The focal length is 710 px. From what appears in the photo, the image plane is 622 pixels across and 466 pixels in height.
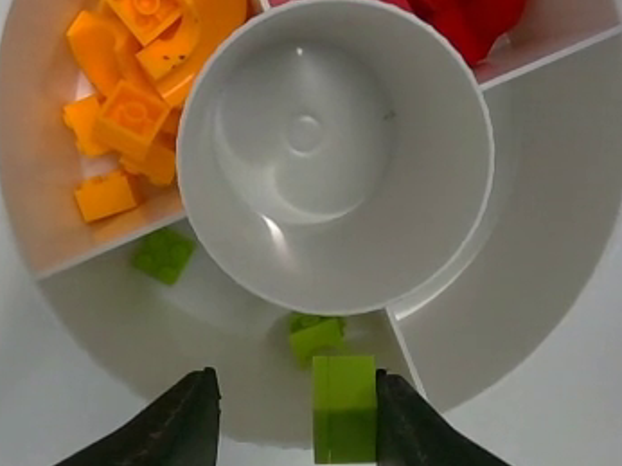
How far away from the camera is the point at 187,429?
112 millimetres

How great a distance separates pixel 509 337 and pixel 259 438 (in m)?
0.072

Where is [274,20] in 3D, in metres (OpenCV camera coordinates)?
(-0.007, -0.039, 0.133)

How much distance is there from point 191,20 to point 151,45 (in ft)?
0.044

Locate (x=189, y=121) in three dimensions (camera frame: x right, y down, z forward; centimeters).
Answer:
(-2.3, -2.1, 13.5)

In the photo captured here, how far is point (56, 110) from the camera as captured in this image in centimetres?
19.6

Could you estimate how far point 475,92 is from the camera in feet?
0.448

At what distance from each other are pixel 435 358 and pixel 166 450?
0.109m

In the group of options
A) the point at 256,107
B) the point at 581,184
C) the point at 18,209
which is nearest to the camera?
the point at 18,209

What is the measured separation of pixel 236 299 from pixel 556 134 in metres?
0.117

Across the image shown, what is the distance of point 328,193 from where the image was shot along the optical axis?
0.751 ft

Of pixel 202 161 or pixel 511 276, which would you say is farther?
pixel 511 276

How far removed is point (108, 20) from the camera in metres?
0.195

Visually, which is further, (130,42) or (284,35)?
(130,42)

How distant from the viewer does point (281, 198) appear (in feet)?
0.743

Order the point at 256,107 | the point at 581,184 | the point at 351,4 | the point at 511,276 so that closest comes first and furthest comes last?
1. the point at 351,4
2. the point at 581,184
3. the point at 511,276
4. the point at 256,107

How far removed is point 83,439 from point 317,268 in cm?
15.8

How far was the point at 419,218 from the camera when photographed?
0.530ft

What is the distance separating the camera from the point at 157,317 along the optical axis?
0.215 meters

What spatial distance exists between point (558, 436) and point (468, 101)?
0.196 m

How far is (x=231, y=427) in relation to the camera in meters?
0.182

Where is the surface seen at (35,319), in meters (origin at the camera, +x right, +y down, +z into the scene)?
(-0.101, 0.032, 0.257)

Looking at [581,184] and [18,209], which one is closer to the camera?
[18,209]
